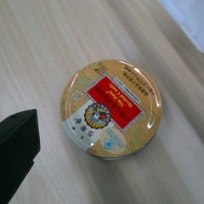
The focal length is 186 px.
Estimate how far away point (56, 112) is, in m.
0.151
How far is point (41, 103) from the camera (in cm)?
15.4
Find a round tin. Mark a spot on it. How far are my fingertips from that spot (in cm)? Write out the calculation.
Where the fingertips would meet: pixel (123, 112), depth ≈ 11.2 cm
Round tin: pixel (111, 109), depth ≈ 12.6 cm
Ahead = object depth − fingertip depth = 12.6 − 11.2 = 1.4 cm
Right of the fingertips ≈ -0.7 cm
Down from the fingertips ≈ -0.2 cm
Straight-line distance = √(ahead² + right² + down²) = √(1.4² + (-0.7)² + (-0.2)²) = 1.6 cm
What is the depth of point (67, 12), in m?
0.183
